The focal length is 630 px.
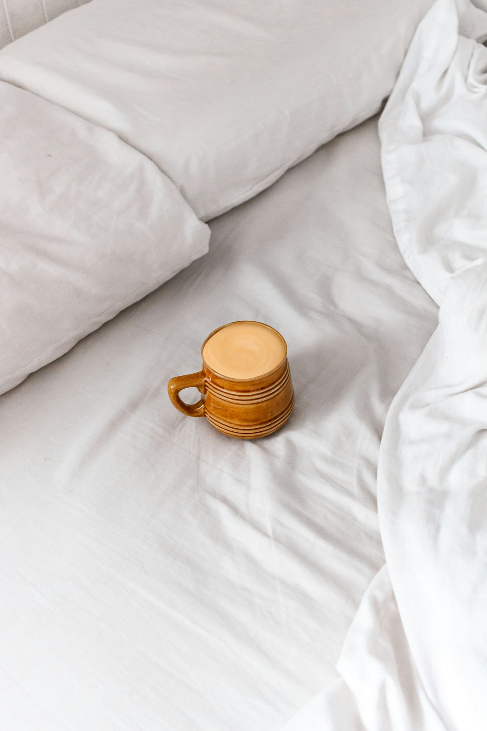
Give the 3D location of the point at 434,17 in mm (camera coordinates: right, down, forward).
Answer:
(265, -484, 878)

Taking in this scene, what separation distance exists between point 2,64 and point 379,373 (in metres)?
0.56

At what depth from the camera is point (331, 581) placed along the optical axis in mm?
449

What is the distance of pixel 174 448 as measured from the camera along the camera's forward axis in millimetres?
541

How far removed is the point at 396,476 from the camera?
482 millimetres

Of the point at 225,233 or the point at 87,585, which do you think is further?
the point at 225,233

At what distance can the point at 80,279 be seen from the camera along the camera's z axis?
583mm

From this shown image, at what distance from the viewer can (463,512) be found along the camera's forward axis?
1.44ft

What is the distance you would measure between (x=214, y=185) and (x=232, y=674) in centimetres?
50

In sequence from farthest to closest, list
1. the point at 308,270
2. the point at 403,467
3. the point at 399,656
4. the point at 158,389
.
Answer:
the point at 308,270 > the point at 158,389 > the point at 403,467 > the point at 399,656

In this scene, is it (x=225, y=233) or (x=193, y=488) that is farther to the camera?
(x=225, y=233)

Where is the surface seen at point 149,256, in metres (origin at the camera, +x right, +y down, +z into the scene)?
(-0.09, -0.11, 0.63)

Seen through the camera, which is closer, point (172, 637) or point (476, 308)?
point (172, 637)

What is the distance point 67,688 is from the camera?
0.42 meters

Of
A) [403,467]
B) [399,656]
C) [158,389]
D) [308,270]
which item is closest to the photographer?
[399,656]

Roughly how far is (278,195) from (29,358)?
0.39 m

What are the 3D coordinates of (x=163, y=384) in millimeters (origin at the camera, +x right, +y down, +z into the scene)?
(-75, 18, 594)

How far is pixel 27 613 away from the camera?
0.45 m

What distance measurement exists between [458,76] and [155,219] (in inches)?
19.5

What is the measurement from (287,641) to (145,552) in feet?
0.40

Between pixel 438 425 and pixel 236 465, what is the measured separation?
17cm

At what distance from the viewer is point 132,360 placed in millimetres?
622

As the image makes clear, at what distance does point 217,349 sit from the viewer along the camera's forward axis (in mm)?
523
